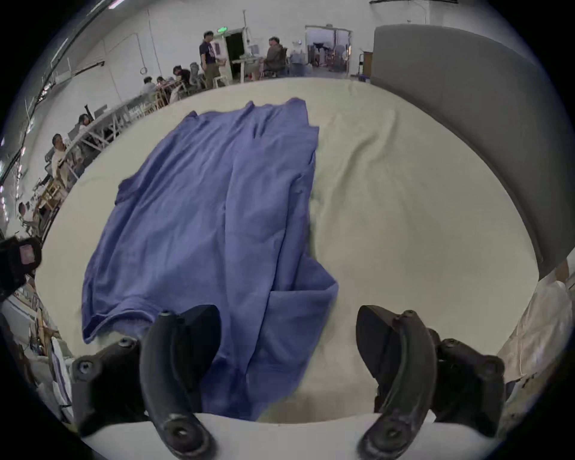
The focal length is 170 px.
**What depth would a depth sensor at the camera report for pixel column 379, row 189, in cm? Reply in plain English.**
About 19.5 centimeters from the camera.

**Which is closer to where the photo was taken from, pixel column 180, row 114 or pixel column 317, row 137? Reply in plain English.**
Pixel column 317, row 137, it seems.

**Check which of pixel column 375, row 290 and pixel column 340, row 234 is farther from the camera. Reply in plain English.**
The farther one is pixel column 340, row 234.

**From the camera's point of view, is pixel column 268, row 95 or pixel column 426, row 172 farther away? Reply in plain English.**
It's pixel column 268, row 95.

